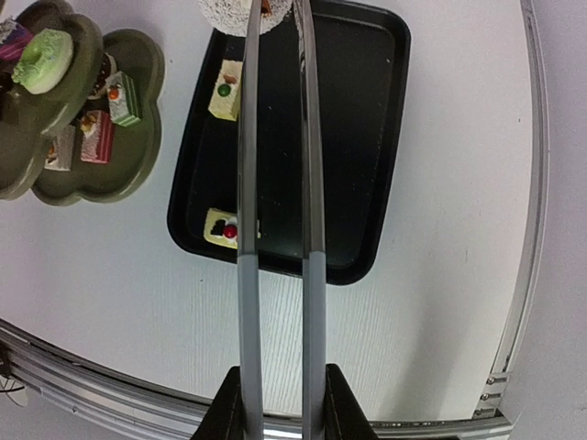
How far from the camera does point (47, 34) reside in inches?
8.06

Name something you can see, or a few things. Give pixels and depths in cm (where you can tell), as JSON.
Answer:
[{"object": "metal rail", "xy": [527, 276], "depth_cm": 36.4}, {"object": "round white cake", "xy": [229, 14]}]

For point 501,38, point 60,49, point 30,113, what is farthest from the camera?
point 501,38

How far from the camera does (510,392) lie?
355 millimetres

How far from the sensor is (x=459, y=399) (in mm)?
357

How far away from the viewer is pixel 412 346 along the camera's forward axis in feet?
1.178

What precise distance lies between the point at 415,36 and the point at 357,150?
0.184 m

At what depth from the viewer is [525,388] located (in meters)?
0.326

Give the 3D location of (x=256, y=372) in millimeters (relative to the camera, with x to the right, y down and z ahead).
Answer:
(-8, 38, 72)

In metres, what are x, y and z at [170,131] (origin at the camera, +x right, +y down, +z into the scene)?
(-0.147, -0.112, 0.369)

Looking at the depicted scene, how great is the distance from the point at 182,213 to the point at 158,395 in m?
0.272

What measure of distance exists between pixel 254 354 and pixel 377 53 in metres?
0.386

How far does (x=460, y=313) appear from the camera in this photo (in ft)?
1.157

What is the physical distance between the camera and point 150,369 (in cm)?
38.5

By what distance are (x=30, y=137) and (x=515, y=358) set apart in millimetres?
690

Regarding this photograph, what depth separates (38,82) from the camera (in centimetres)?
21.7

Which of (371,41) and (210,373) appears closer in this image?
(371,41)

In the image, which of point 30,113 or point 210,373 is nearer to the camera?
point 30,113
